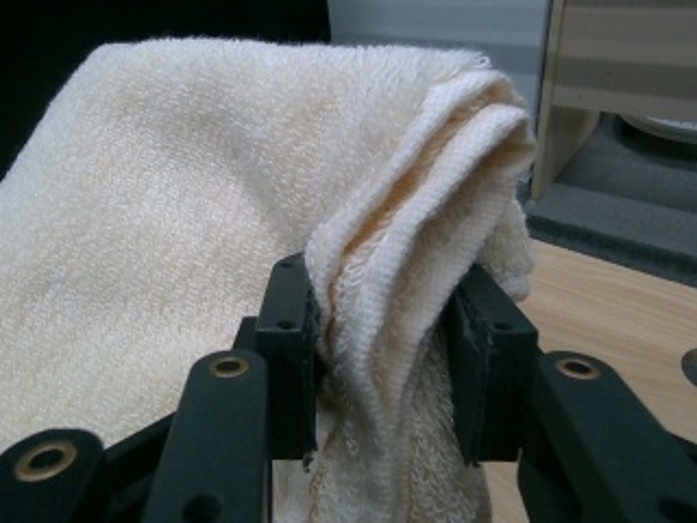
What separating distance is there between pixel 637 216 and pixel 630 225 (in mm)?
48

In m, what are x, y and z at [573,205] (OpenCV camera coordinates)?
(0.698, -0.172, 1.487)

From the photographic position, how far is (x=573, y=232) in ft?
4.653

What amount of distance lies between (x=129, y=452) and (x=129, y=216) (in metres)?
0.070

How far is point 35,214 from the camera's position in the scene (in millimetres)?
121

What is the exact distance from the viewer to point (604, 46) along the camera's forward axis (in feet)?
3.904

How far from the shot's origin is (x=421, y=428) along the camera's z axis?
8.8 centimetres

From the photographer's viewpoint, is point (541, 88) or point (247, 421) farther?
point (541, 88)

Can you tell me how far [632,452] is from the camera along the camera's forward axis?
5.3 cm

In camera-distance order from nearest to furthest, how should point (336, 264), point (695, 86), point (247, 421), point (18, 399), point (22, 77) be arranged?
point (247, 421) → point (336, 264) → point (18, 399) → point (22, 77) → point (695, 86)

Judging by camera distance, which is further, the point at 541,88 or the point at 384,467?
the point at 541,88

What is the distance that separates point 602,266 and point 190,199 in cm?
43.7

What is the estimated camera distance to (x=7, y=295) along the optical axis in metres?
0.116

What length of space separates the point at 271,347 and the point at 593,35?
140.2cm

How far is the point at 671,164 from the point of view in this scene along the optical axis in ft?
5.167

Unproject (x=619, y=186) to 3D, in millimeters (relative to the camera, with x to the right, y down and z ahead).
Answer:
(863, -240, 1529)

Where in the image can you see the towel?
(384, 317)

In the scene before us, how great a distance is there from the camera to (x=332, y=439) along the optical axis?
0.289 feet
